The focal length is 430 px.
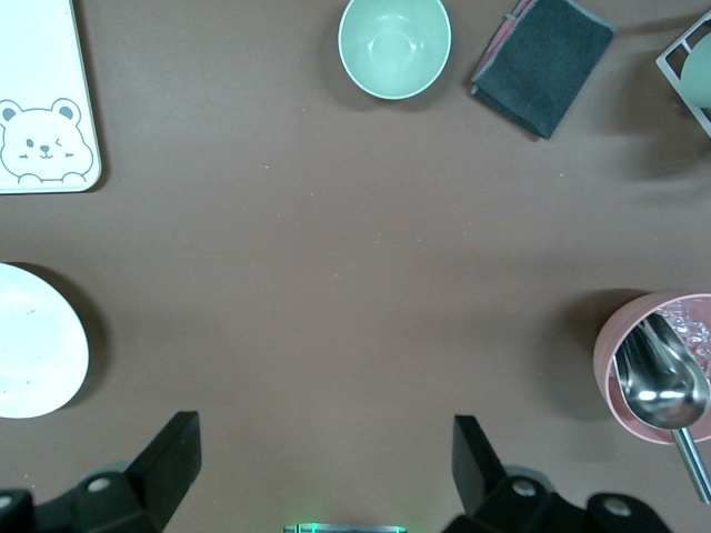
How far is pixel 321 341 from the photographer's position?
59.9 cm

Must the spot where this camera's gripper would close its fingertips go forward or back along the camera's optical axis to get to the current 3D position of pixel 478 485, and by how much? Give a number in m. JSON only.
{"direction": "back", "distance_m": 0.047}

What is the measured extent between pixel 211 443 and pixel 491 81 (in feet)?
2.050

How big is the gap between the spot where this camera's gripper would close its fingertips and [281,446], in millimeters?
530

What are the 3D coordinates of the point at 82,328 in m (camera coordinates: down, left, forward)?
(0.079, 0.363, 0.562)

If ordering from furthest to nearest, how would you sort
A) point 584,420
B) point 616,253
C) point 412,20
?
point 584,420 → point 616,253 → point 412,20

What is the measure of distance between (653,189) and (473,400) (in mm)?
368

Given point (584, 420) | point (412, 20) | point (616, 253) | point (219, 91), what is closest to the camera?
point (412, 20)

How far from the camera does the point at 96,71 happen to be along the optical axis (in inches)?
20.32

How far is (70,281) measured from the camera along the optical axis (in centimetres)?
58.2

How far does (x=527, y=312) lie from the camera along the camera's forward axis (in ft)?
1.923

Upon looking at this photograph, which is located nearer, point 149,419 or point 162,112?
point 162,112

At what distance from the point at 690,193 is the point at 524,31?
0.981ft

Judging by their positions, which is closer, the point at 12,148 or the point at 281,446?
the point at 12,148

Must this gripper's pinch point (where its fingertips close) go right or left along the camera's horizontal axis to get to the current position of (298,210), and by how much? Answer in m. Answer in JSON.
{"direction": "left", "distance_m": 0.066}

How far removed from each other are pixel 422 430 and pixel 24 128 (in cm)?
66.2

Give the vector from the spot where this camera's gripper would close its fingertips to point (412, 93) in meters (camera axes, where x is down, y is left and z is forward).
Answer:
(-0.258, -0.073, 0.322)

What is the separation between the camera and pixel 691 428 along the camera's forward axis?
1.788ft

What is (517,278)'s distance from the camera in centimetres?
57.4

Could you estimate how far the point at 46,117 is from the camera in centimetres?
52.4

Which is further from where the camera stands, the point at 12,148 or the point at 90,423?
the point at 90,423

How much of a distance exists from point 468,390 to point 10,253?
2.153 feet

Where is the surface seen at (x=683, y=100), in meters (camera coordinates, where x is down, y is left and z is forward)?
(-0.204, -0.396, 0.518)

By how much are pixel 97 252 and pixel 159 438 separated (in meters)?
0.533

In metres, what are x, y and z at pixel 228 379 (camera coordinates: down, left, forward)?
(0.159, 0.186, 0.614)

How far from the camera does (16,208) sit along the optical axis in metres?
0.557

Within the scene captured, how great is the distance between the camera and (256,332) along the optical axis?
59.6 centimetres
